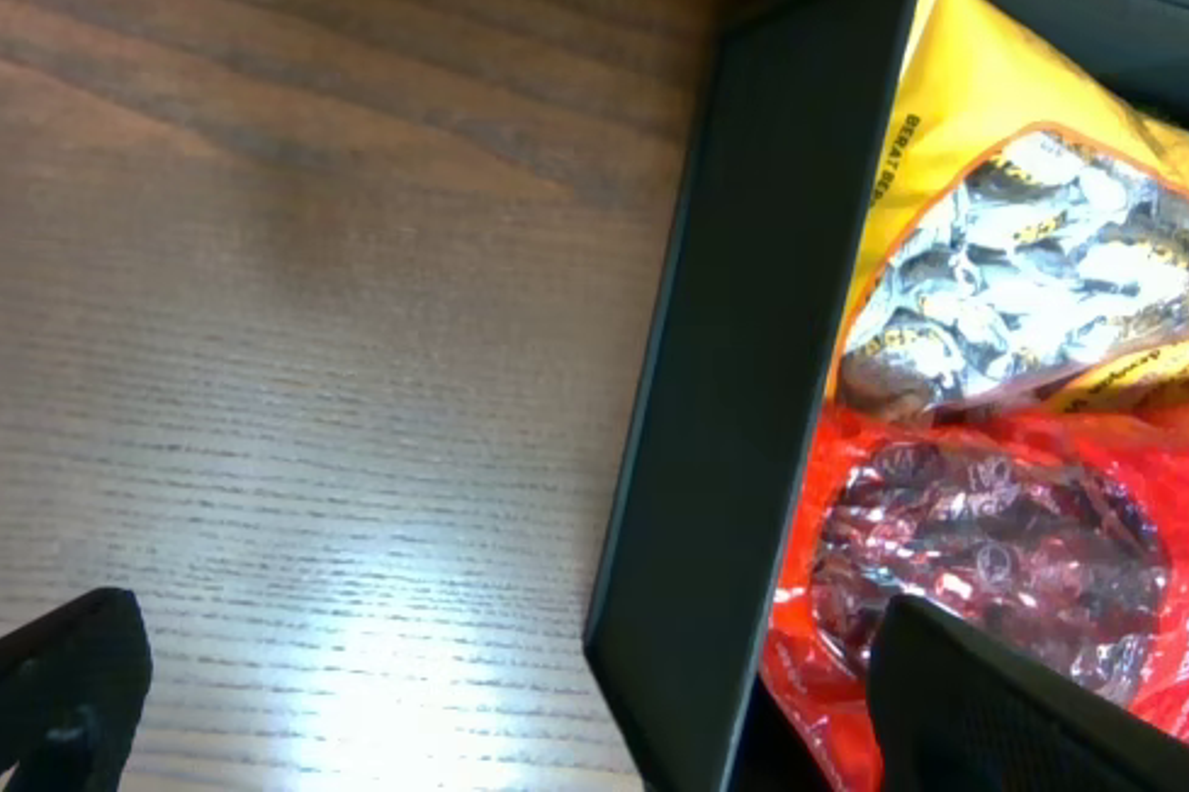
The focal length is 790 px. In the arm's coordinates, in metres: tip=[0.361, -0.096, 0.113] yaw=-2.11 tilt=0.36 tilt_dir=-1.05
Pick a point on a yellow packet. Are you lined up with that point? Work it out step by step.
Yellow packet: pixel (1066, 249)
Where the gripper would land: (417, 414)
Offset right in the picture ≈ 0.130 m
Offset up in the picture ≈ 0.048 m
Picture right, in the arm's axes = (cos(yaw), sin(yaw)) = (cos(-2.11), sin(-2.11)) = (-0.513, -0.858)
Picture up, in the arm's axes = (-sin(yaw), cos(yaw)) = (0.858, -0.513)
Move = offset right * picture right + offset up * picture up = 0.130 * (-0.513, -0.858) + 0.048 * (0.858, -0.513) = (-0.026, -0.136) m
New position = tip + move = (0.361, -0.096) + (-0.026, -0.136) = (0.335, -0.232) m
Length of the move = sqrt((-0.026)^2 + (-0.136)^2) = 0.138 m
Lined up (within 0.02 m)? 0.138 >= 0.02, so no
